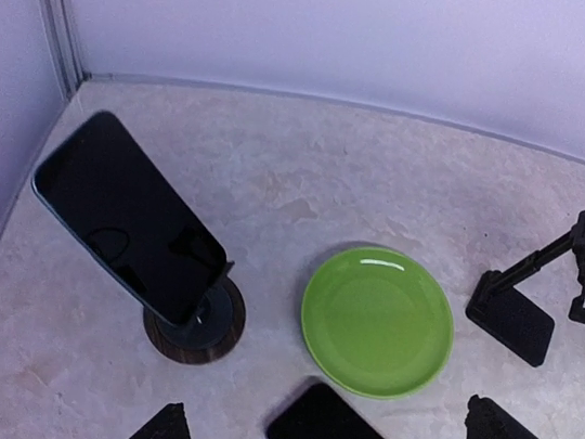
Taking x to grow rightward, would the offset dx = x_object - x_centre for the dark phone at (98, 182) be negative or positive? negative
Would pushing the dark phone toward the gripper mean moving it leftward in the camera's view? no
